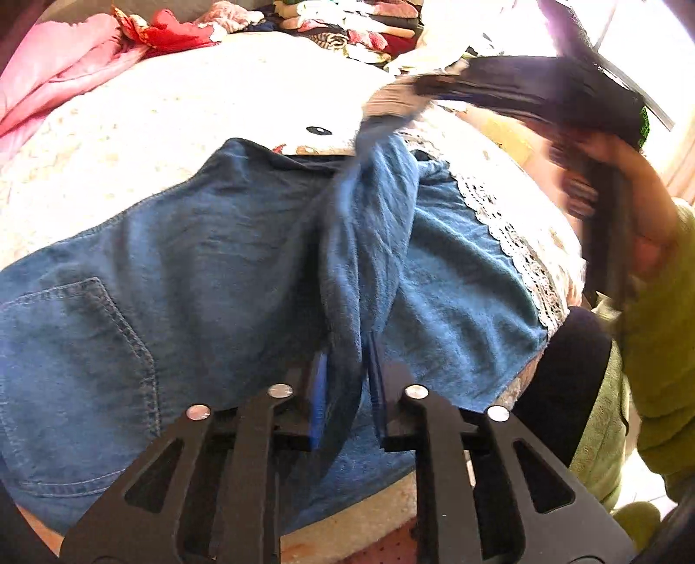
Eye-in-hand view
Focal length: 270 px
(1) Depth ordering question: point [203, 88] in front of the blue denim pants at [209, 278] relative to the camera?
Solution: no
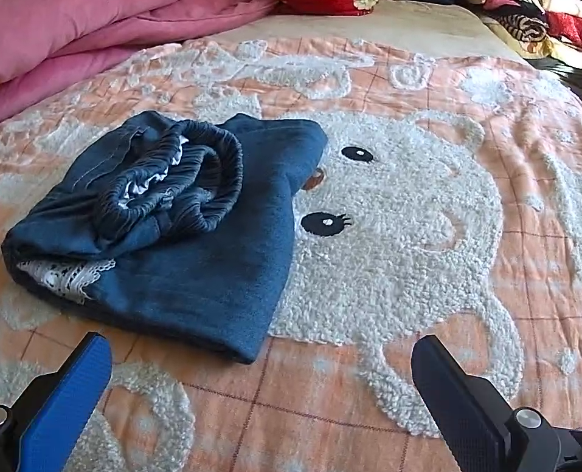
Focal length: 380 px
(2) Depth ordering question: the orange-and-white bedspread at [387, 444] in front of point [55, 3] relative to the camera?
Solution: yes
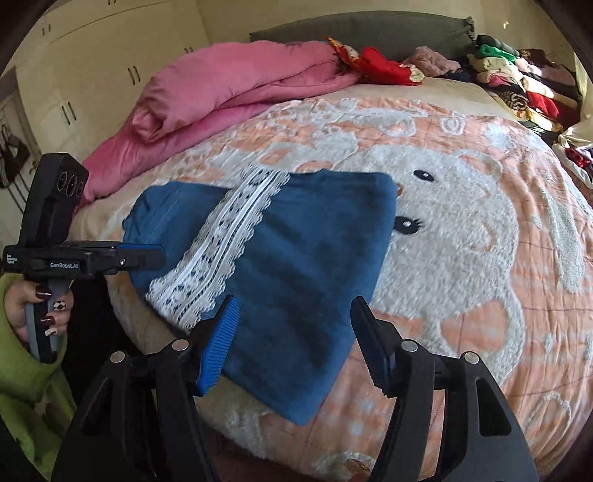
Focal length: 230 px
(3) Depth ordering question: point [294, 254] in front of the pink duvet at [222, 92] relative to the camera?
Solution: yes
